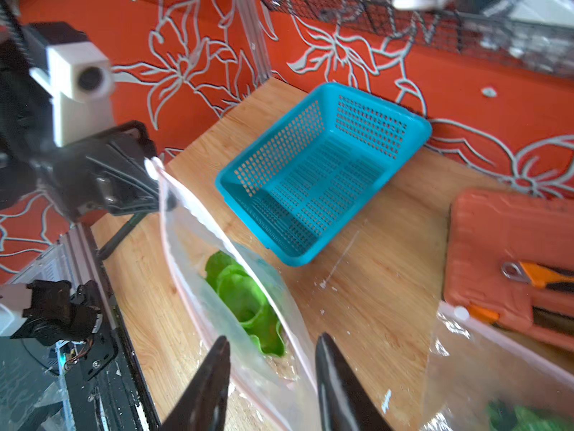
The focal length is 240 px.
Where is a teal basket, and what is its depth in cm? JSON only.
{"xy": [304, 178], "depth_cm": 57.1}
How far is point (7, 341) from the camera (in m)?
0.562
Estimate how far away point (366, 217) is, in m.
0.486
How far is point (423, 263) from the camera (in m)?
0.418
